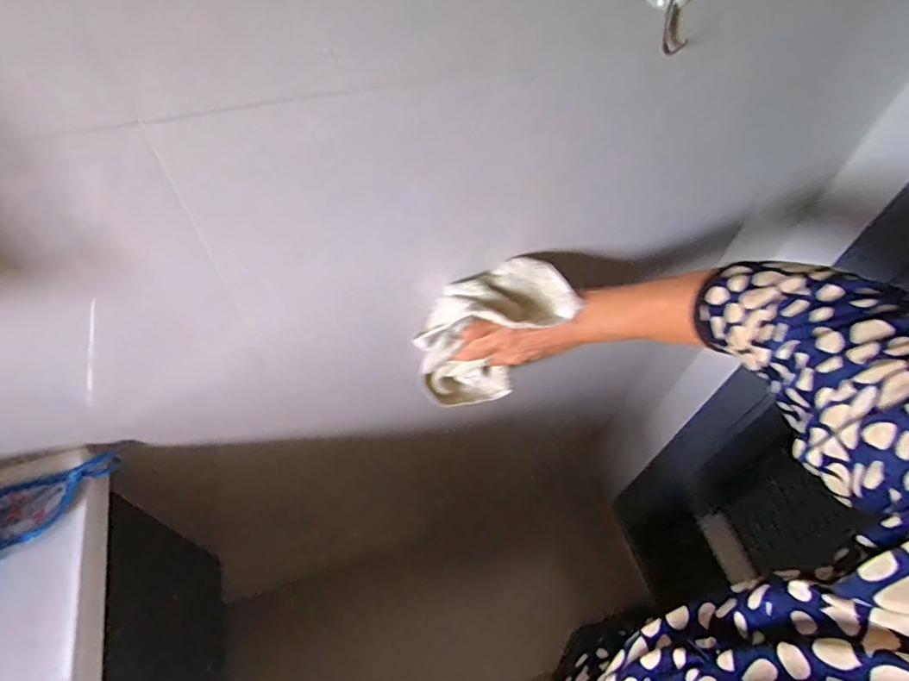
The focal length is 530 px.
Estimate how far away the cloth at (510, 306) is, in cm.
55.0
